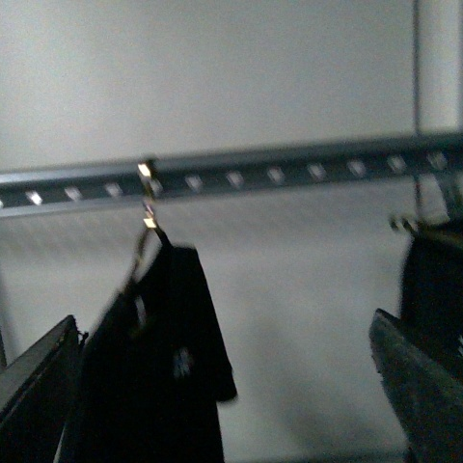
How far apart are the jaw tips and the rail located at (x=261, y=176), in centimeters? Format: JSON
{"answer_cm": 42.5}
